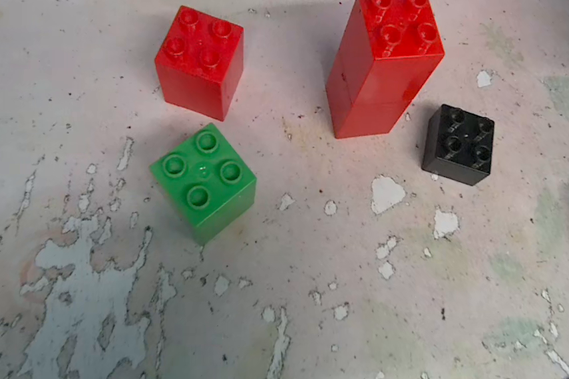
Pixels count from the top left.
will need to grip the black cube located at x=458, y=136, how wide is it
0.035 meters
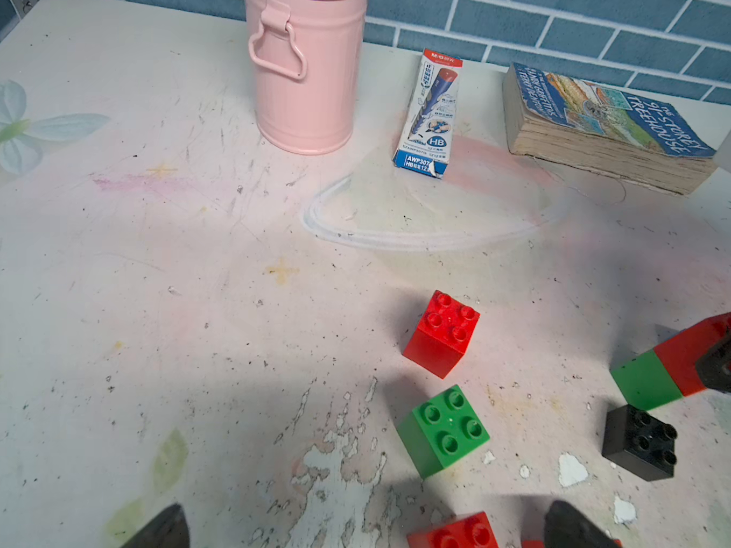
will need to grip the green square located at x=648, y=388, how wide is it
0.033 meters
